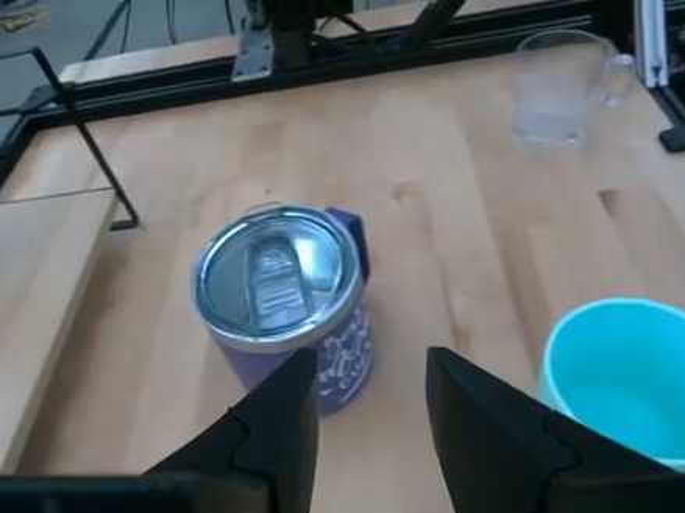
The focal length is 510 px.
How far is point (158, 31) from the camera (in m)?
2.999
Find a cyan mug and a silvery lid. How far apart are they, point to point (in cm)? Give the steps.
Cyan mug: pixel (645, 375), depth ≈ 28.1 cm
Silvery lid: pixel (278, 281), depth ≈ 29.1 cm
Difference in the image plane ≈ 21.3 cm
Depth difference = 29.1 - 28.1 = 1.0 cm
Total distance = √(difference in the image plane² + depth difference²) = √(21.3² + 1.0²) = 21.3 cm
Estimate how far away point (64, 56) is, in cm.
297.3
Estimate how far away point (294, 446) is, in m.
0.071
